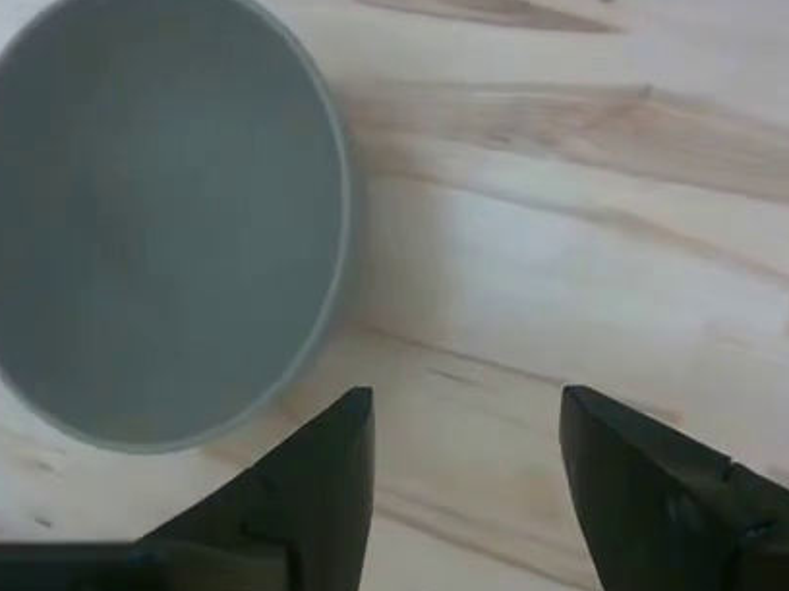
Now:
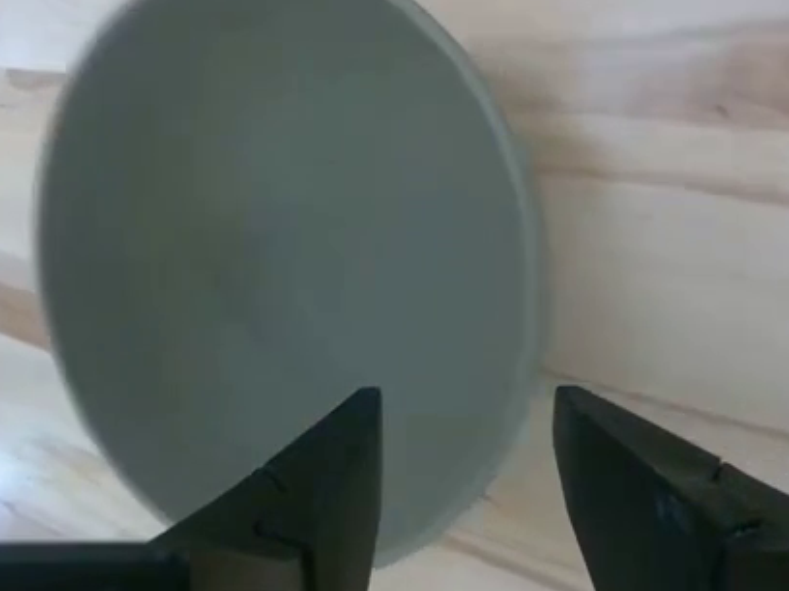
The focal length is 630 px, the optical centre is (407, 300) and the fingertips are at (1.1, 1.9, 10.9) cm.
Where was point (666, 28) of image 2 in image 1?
[472, 79]
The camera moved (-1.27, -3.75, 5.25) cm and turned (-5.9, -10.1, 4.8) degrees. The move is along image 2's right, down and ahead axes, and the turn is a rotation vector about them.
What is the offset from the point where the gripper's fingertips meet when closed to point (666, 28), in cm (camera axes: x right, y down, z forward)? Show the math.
Match in image 1: (472, 79)
Lens distortion: small
With the camera's turn undone = (472, 79) rotated by (5.9, 10.1, -4.8) degrees = (570, -16)
Disparity in x = 570 - 666 = -96 px
Pixels from centre = 570 - 407 = 163 px
Depth = (focal length · move right - pixels from centre · move ahead) / disparity = (630 · (-1.27) - 163 · 5.25) / (-96) = (-800.1 - 855.75) / (-96) = -1655.85 / (-96) = 17.2 cm
Right of the camera ≈ 7.2 cm
Down from the camera ≈ -7.6 cm
Offset = (right, down, depth) - fingertips = (7.2, -7.6, 17.2) - (1.1, 1.9, 10.9) = (6.1, -9.5, 6.3) cm
Is that point where the fingertips would close? no
